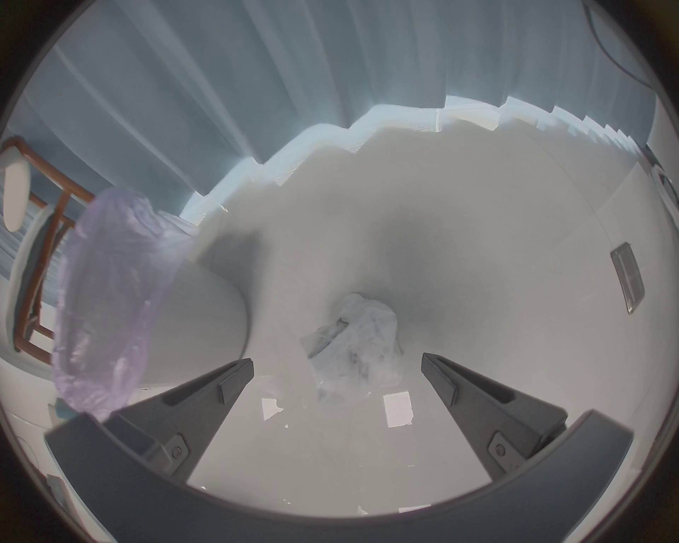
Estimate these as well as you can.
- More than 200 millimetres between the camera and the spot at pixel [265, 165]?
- yes
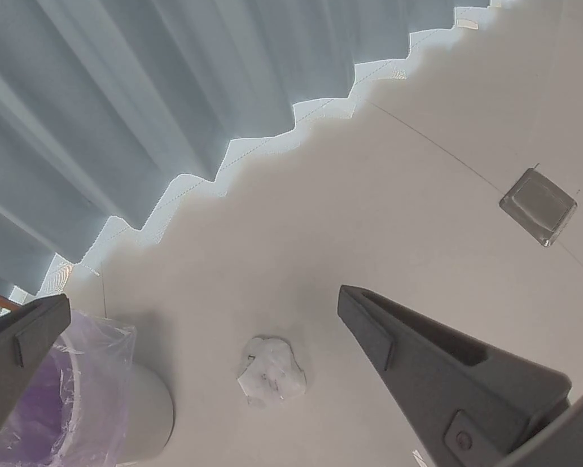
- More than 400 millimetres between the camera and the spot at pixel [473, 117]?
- yes
